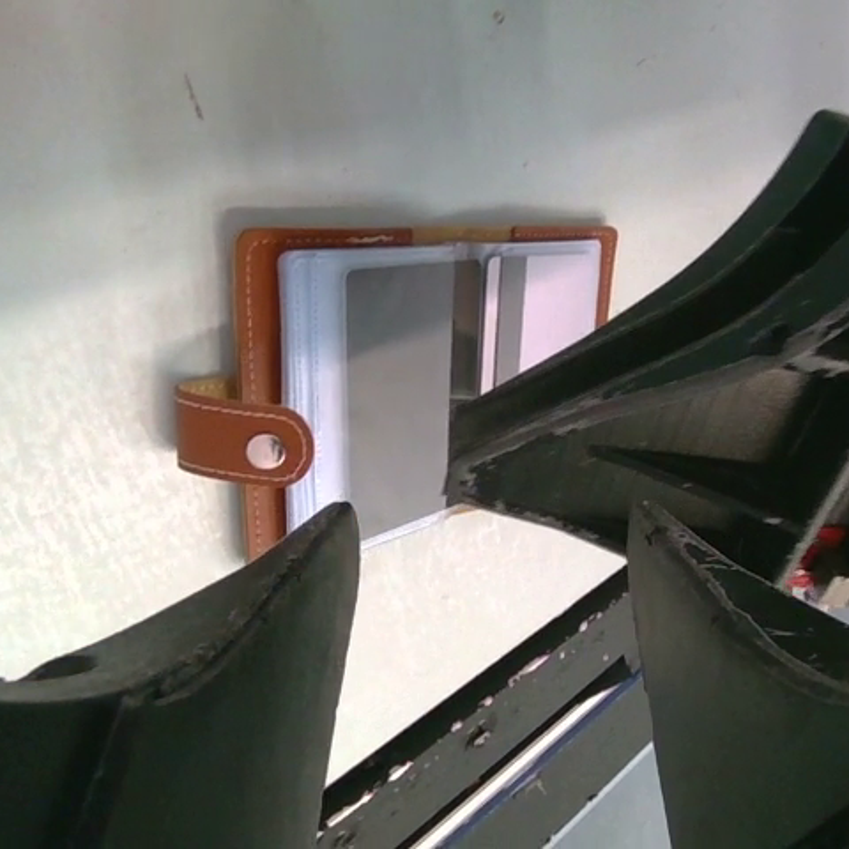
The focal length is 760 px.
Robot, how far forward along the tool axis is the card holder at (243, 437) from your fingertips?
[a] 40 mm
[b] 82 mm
[a]
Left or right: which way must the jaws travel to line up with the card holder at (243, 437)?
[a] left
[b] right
[a]
